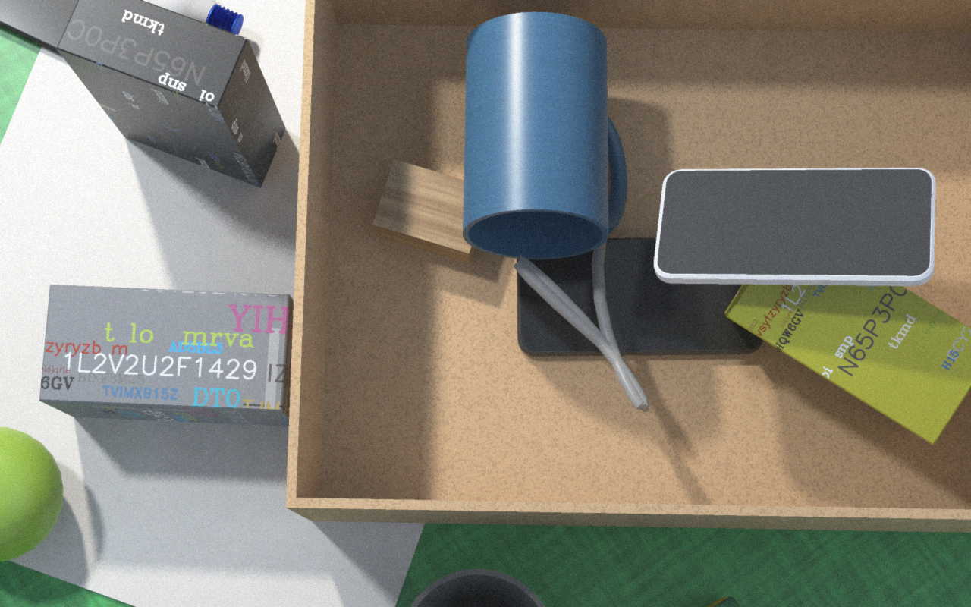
Q1. Find the distance between the block seen at 423,211 and the surface at 444,180. In cm, please. A rough figure will do.
A1. 2 centimetres

Q2. Guess how far the phone seen at 797,227 is from the lens. In cm, please. A rough figure will do.
A2. 88 centimetres

Q3. Assess if the surface at 712,119 is at a larger distance from the camera than the box seen at 176,85.
A3. yes

Q4. Depth of the block seen at 423,211 from the viewer, in cm? A rough figure will do.
A4. 96 centimetres

Q5. How far back from the lens is the surface at 392,179, in cm? A rough figure will do.
A5. 97 centimetres

Q6. From the camera, how far is the surface at 550,488, in cm? A rough figure will do.
A6. 96 centimetres

Q7. So how far away from us is the surface at 763,492 in this picture, in cm? A rough figure will do.
A7. 96 centimetres

